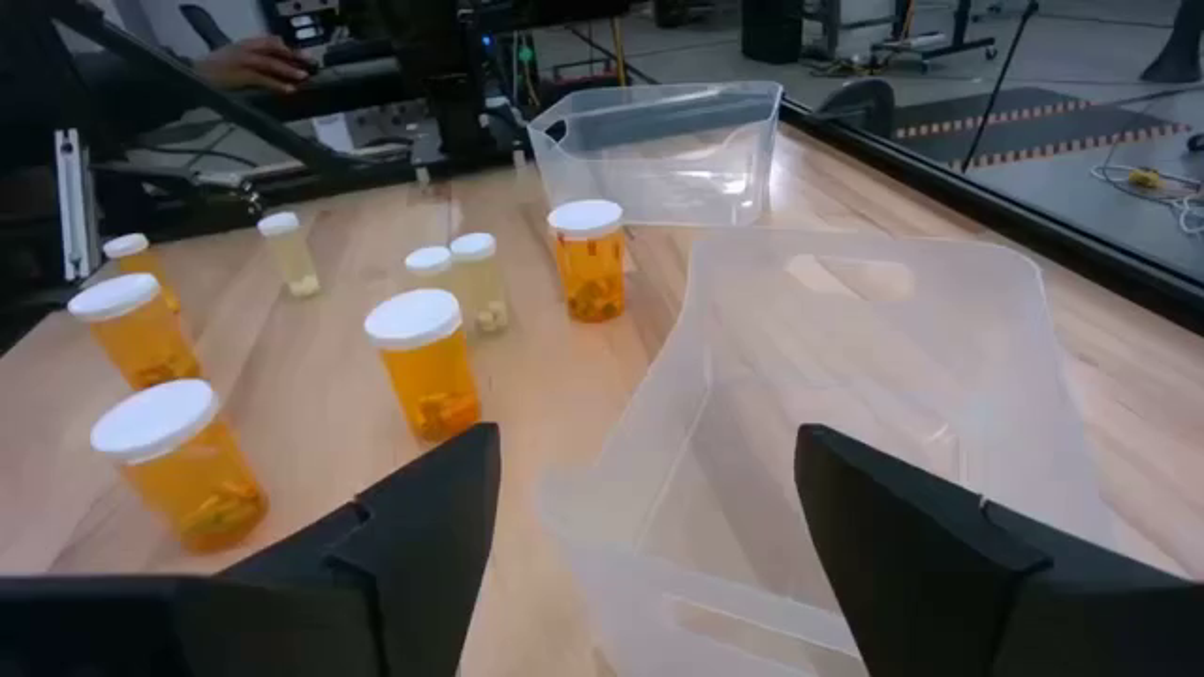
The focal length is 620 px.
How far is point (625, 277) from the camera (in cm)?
43.5
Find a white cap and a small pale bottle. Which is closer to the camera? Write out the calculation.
White cap: at (160, 416), depth ~ 24.1 cm
Small pale bottle: at (283, 232), depth ~ 44.4 cm
Compare the depths: 24.1 < 44.4
Closer: white cap
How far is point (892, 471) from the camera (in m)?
0.084
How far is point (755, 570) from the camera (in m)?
0.231
